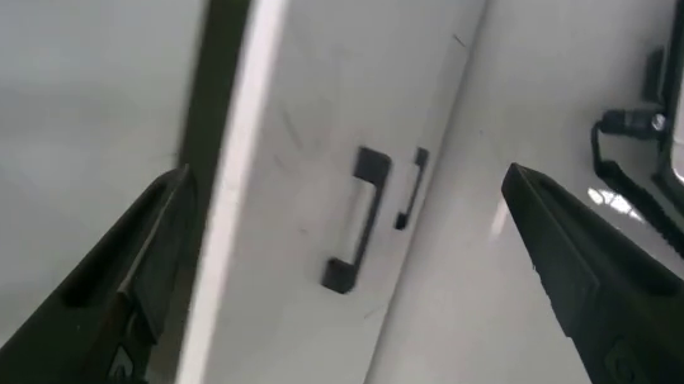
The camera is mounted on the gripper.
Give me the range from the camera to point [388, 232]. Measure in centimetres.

Roughly 48.9 cm.

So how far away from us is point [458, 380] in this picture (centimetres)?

Roughly 67.7 cm.

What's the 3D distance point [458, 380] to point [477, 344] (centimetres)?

Roughly 7.1 cm.

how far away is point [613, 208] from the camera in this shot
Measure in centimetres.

Roughly 58.2 cm.

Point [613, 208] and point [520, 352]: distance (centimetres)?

Roughly 24.8 cm.

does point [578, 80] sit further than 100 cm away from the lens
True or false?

False.

